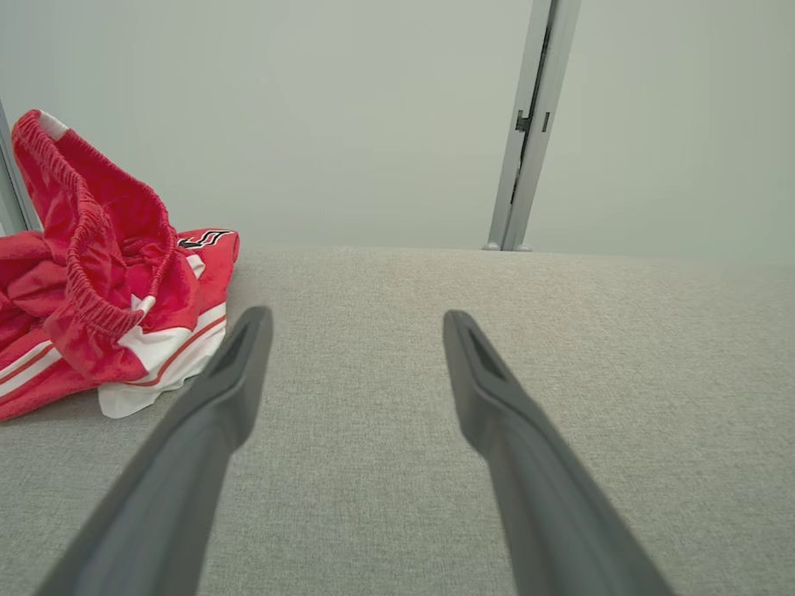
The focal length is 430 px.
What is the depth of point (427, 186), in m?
0.843
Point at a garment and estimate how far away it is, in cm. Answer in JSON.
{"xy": [76, 308], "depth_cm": 23.8}
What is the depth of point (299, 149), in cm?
81.5
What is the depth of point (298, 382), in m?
0.310
